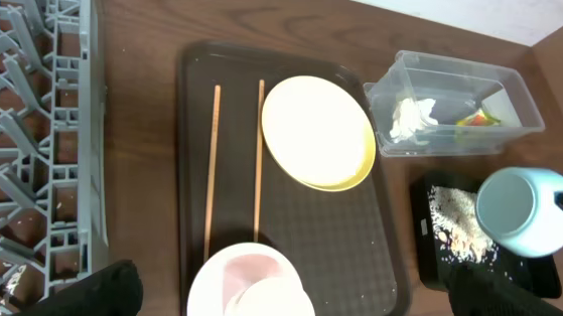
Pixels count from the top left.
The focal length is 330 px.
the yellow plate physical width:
0.184 meters
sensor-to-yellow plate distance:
0.493 meters
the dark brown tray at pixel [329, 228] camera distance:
0.445 meters
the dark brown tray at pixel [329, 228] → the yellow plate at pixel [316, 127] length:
0.152 meters
